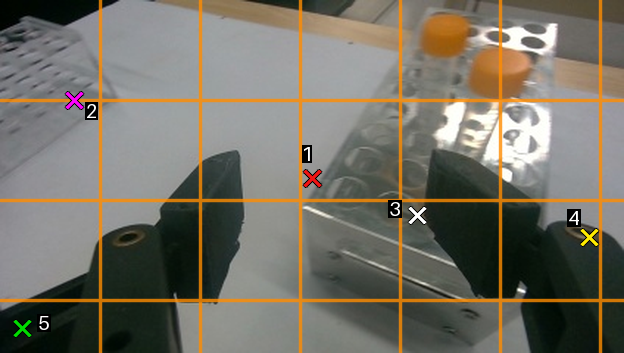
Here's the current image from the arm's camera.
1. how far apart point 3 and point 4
7.9 centimetres
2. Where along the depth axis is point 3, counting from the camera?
14.2 centimetres
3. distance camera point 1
25.6 centimetres
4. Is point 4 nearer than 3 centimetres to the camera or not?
no
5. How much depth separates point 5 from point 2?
24.9 centimetres
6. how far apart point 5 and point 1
20.7 centimetres
